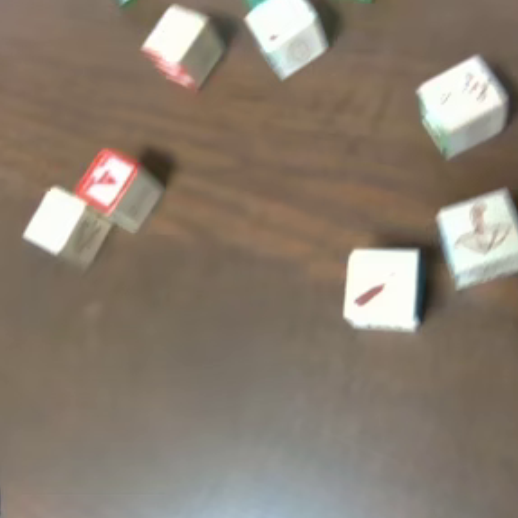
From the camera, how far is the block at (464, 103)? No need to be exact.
Roughly 0.27m.

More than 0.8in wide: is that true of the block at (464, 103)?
yes

